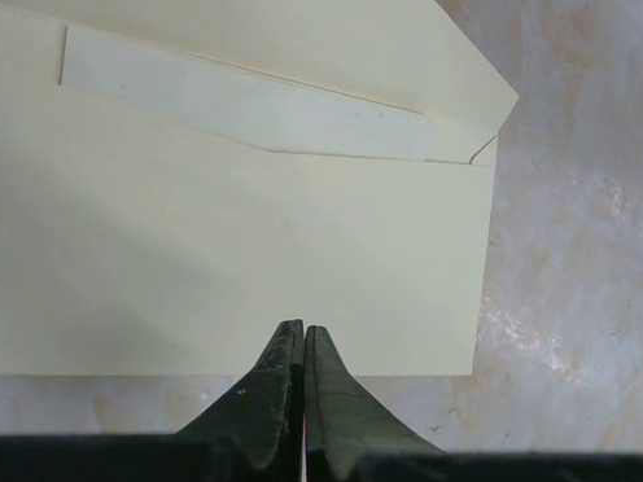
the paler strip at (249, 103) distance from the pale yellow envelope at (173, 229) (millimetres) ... 53
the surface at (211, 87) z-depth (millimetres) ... 196
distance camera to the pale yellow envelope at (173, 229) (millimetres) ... 190
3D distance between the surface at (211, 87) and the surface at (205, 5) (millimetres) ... 27
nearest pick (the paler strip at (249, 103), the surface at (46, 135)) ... surface at (46, 135)
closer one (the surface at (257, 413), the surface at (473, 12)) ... surface at (257, 413)
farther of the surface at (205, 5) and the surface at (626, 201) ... surface at (626, 201)
